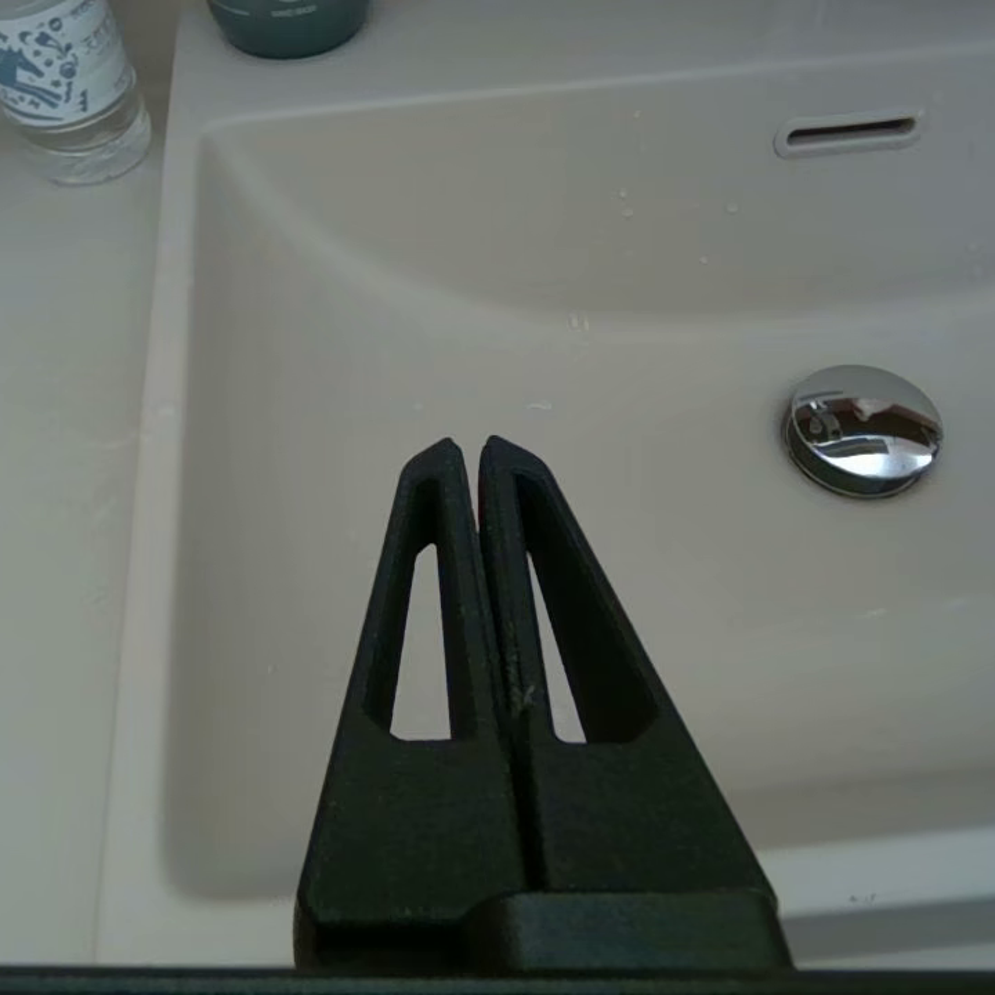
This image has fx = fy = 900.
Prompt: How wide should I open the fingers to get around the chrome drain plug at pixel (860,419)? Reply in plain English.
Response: 6.7 cm

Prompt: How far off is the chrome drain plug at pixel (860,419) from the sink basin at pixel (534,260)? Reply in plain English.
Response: Looks like 17.0 cm.

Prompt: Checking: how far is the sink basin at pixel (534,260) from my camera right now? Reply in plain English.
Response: Roughly 43.7 cm.

